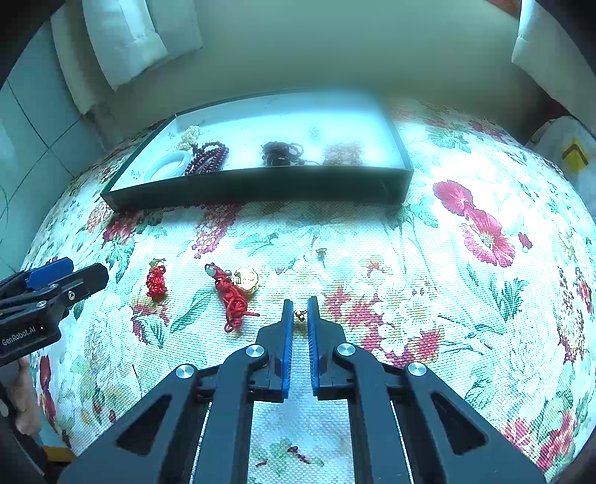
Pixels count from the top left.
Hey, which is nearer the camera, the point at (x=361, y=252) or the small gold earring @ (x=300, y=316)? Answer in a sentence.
That would be the small gold earring @ (x=300, y=316).

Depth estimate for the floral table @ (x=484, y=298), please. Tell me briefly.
0.119 metres or so.

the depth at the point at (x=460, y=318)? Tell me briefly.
Depth: 0.115 metres.

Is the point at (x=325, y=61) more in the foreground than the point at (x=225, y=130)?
no

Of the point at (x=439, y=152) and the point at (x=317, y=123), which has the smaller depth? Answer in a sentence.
The point at (x=439, y=152) sits closer.

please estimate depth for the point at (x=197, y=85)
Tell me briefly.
Estimated at 0.425 metres.

